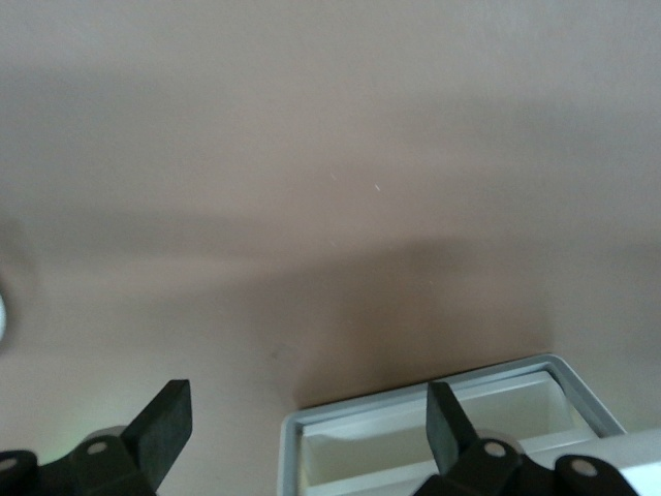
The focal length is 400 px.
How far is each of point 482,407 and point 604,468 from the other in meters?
0.326

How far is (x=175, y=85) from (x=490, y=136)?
0.756 feet

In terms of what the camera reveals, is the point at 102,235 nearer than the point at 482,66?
No

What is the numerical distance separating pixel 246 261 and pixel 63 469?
9.53 inches

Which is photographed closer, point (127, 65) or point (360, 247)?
point (127, 65)

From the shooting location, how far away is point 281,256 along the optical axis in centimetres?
33.8

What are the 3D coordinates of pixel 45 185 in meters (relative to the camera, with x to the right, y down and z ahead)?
(-0.220, -0.051, 0.303)

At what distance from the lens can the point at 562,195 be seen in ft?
1.060

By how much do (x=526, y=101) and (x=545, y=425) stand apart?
319 millimetres

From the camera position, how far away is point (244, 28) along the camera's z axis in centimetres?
26.2

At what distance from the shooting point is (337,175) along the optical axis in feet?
1.012

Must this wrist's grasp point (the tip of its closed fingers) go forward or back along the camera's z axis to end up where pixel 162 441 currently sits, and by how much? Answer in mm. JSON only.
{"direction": "back", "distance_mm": 38}

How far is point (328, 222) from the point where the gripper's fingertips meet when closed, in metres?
0.183

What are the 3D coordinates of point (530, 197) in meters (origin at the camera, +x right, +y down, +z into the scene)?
(0.159, -0.044, 0.323)

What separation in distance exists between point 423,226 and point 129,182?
0.769ft

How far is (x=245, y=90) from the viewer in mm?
279

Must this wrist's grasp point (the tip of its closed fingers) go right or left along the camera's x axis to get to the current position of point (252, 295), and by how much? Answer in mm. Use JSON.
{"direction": "left", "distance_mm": 61}

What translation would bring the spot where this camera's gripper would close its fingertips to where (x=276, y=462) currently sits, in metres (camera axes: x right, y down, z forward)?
(-0.055, 0.178, 0.291)

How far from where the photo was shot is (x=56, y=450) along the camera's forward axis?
1.416 ft

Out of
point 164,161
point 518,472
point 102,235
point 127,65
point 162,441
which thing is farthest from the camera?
point 102,235

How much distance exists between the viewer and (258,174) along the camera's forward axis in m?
0.306

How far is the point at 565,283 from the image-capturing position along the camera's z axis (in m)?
0.362

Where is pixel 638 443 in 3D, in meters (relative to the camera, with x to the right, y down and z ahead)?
(0.207, 0.130, 0.270)

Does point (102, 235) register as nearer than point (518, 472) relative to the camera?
No

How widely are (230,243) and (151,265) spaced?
0.072 metres

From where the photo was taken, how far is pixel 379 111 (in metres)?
0.289

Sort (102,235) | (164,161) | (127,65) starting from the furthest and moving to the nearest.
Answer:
(102,235) > (164,161) > (127,65)
